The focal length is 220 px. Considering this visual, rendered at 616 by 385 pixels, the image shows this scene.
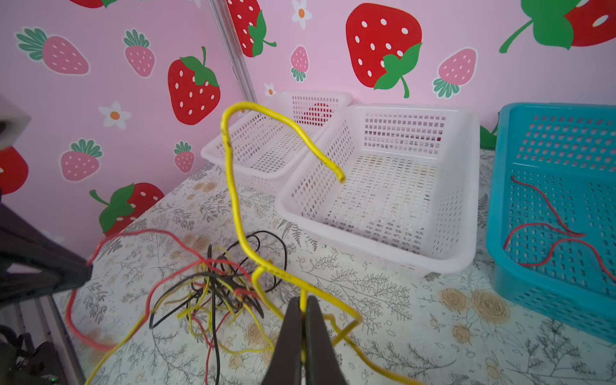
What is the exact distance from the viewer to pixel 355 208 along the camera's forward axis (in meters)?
0.428

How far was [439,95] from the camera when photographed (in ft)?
1.630

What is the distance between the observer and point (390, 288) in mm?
318

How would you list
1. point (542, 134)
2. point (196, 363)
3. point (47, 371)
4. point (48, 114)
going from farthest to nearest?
point (48, 114) > point (542, 134) > point (47, 371) > point (196, 363)

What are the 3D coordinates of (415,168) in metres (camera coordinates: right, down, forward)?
(0.242, -0.039, 0.470)

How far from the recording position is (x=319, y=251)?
385 mm

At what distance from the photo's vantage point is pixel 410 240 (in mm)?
357

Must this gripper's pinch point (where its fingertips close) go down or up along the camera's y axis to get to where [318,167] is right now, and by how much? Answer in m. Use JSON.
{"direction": "up", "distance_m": 0.087}

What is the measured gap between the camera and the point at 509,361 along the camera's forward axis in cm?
24.1

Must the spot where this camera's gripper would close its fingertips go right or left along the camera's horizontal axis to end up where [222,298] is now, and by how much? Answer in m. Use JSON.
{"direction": "left", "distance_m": 0.124}

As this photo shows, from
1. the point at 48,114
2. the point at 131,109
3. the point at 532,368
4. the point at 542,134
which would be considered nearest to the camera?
the point at 532,368

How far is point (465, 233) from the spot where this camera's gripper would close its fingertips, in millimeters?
233

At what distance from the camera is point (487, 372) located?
238 mm

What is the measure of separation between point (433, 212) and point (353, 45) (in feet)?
1.376

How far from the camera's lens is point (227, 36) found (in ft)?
2.291

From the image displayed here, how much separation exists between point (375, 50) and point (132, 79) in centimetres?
60.8

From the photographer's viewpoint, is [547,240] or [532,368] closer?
[532,368]

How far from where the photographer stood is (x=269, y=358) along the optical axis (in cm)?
28.9

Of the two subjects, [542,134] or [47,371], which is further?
[542,134]

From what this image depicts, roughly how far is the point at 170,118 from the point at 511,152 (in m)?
0.833

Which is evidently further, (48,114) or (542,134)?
(48,114)

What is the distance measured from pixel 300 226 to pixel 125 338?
33.7 centimetres

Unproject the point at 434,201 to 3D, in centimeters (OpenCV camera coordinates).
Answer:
(24.0, 2.4, 39.8)

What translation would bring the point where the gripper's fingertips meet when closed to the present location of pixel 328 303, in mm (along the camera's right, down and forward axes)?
(36, 112, 228)

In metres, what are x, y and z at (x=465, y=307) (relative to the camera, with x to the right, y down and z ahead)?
(0.212, 0.148, 0.283)

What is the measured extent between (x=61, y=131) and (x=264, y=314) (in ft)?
1.863

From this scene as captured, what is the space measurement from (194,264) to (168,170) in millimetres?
376
